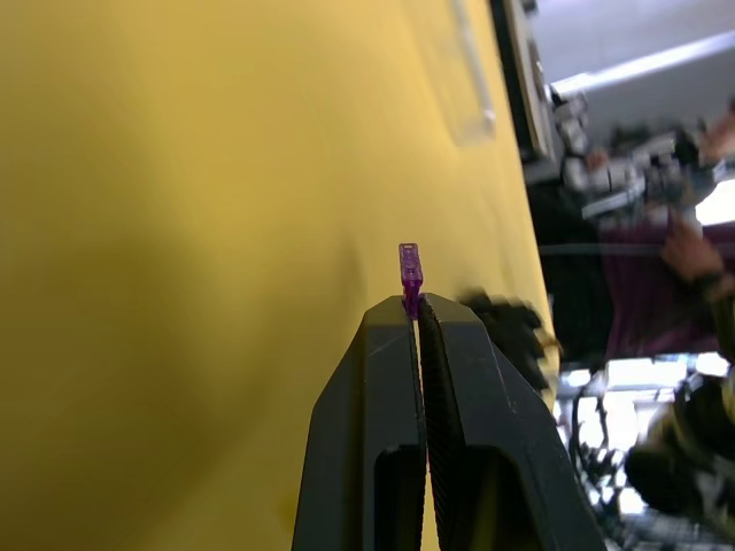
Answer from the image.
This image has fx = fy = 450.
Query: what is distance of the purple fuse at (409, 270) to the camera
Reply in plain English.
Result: Roughly 4.0 inches.
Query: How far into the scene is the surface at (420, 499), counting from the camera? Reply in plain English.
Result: 2.4 inches from the camera.
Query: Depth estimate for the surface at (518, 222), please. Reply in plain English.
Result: About 17.5 inches.
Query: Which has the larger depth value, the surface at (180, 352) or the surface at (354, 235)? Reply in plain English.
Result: The surface at (354, 235) is more distant.
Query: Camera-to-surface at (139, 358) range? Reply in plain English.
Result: It's roughly 2.9 inches from the lens.
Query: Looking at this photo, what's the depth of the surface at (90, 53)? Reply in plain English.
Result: That's 3.0 inches.
